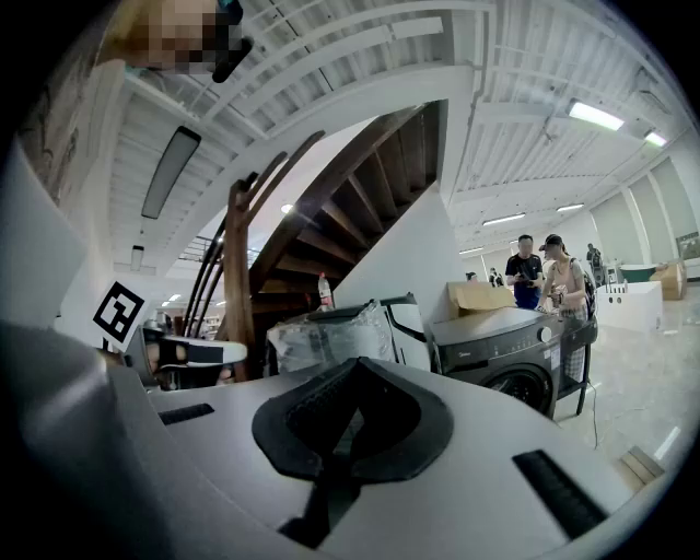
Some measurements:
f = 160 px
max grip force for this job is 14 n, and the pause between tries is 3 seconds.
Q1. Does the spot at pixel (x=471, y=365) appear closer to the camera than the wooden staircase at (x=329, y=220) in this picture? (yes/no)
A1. yes

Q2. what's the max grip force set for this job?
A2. the max grip force is 14 n.

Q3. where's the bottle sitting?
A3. the bottle is on top of the appliance wrapped in clear plastic.

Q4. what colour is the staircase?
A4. dark brown

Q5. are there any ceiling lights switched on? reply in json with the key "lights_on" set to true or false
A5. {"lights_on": true}

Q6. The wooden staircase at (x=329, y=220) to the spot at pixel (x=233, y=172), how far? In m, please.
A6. approx. 1.00 meters

